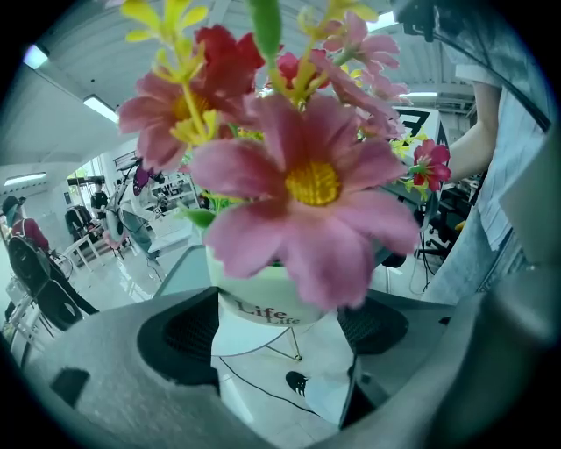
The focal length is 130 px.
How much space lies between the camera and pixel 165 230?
1221 mm

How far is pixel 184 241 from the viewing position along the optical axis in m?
1.231

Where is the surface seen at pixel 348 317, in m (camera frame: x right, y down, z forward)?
(0.043, 0.060, 0.068)

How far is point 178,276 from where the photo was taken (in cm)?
37.2

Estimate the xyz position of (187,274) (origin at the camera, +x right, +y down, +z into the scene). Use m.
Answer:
(-0.321, 0.177, 0.380)

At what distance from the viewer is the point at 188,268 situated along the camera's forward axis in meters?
0.408

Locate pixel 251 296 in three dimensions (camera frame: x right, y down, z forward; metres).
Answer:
(-0.017, 0.041, 0.067)

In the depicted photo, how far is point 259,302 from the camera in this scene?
0.067 m

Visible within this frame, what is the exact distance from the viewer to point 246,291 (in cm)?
6.6

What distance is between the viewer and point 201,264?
0.426 metres

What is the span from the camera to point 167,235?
1.229 metres

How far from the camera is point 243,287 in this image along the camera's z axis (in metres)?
0.065

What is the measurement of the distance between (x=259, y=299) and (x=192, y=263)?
0.501 m
